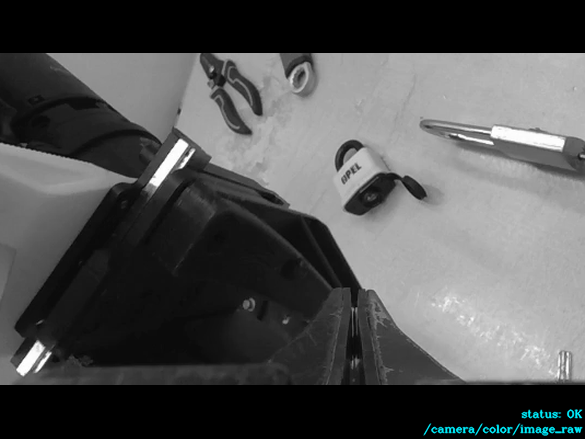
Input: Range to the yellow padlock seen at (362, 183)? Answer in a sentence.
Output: Measured from the camera, the yellow padlock seen at (362, 183) is 37.6 centimetres away.
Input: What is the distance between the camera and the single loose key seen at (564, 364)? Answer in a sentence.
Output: The single loose key seen at (564, 364) has a depth from the camera of 26.8 centimetres.
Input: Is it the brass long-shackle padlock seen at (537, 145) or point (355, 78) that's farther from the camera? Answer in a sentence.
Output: From the camera's viewpoint, the farther of the brass long-shackle padlock seen at (537, 145) and point (355, 78) is point (355, 78).
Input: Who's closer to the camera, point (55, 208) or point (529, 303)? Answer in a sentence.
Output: In this photo, of point (55, 208) and point (529, 303), the one closer to the camera is point (55, 208).
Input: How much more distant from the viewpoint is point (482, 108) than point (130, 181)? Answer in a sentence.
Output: The depth of point (482, 108) exceeds that of point (130, 181) by 18.7 centimetres.
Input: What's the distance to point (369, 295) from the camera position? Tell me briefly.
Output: The z-distance from the camera to point (369, 295) is 13.1 centimetres.
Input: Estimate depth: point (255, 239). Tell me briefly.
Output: Point (255, 239) has a depth from the camera of 14.0 centimetres.
